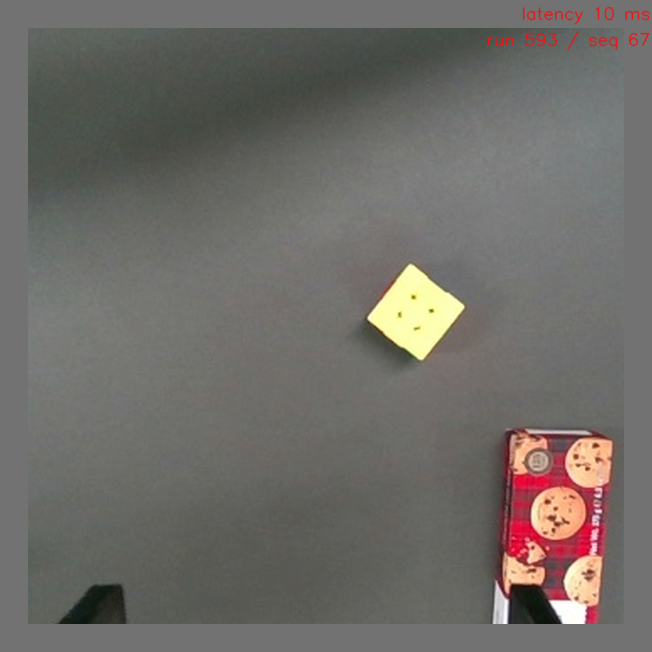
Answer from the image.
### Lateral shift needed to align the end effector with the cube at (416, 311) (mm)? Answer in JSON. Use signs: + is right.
{"right_mm": 60}

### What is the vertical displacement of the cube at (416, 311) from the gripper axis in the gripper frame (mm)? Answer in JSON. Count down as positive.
{"down_mm": -56}

